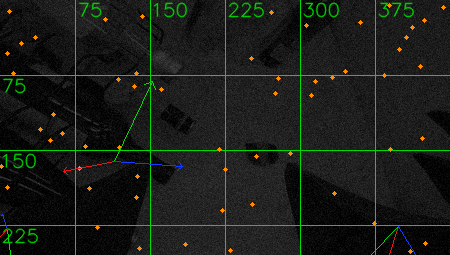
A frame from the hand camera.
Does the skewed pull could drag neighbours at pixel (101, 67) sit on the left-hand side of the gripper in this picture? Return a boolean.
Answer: True
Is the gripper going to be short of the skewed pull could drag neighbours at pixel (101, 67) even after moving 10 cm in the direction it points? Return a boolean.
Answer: True
